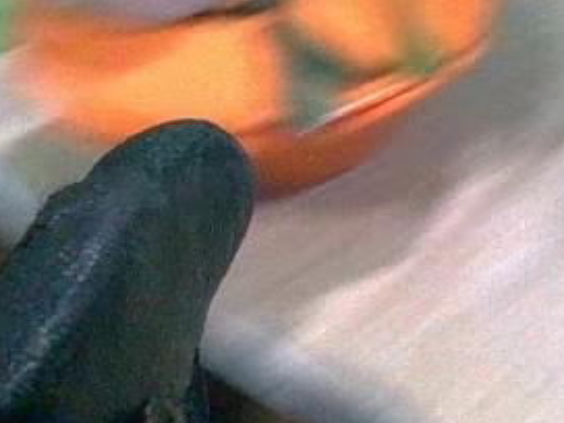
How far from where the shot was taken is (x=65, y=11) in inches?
15.18

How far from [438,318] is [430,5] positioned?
0.139 meters

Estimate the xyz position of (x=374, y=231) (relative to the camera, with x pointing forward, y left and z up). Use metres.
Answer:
(0.334, -0.037, -0.008)

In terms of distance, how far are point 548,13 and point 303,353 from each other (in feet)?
0.842

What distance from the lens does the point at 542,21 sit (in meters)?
0.438

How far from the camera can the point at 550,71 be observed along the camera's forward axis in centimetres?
39.9

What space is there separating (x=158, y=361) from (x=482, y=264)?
241mm

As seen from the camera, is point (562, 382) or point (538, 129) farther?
point (538, 129)

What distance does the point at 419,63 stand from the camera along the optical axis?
320 millimetres

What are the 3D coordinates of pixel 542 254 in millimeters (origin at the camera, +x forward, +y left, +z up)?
(304, -95, -17)

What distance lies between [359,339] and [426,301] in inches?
1.06

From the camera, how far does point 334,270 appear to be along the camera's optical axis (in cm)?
32.3

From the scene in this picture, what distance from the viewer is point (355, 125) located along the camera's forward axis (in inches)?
11.83

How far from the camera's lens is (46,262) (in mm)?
72

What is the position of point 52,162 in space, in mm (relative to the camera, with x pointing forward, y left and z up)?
(426, 107, 24)

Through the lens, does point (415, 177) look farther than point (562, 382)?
Yes

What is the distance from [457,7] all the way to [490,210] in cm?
8.8

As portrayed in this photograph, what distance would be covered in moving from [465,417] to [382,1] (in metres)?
0.189

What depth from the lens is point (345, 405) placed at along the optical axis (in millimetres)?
277

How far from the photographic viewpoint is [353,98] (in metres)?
0.306
